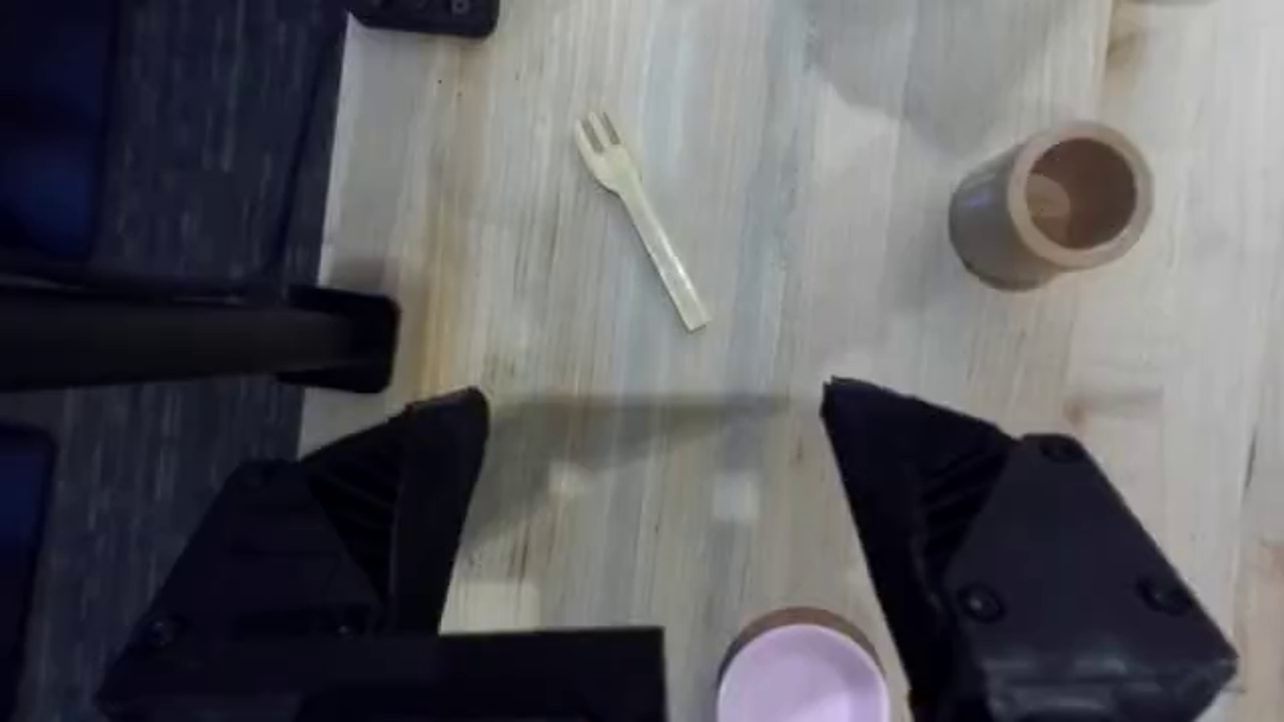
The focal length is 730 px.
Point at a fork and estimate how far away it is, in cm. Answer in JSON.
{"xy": [604, 151], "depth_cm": 34.6}
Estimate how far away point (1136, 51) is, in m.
0.343
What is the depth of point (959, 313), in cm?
34.5
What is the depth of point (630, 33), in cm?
34.6
